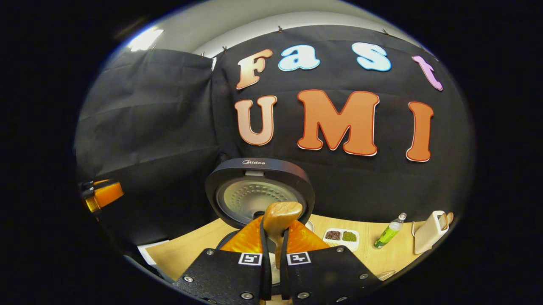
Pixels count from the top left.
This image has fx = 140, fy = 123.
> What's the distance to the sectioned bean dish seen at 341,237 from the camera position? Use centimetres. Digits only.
40.7
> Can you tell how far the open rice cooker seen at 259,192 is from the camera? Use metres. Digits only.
0.281
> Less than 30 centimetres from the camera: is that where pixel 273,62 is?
Nope
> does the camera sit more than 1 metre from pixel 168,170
Nope
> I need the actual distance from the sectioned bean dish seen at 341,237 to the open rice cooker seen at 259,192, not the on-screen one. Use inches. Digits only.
17.5
